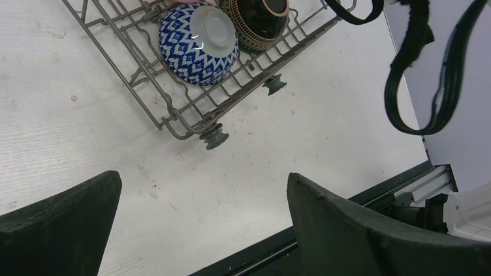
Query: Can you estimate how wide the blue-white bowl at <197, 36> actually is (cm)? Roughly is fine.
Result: 10 centimetres
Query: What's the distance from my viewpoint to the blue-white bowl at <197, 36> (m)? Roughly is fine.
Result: 0.35 metres
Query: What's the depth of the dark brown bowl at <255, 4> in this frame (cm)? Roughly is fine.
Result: 40 centimetres
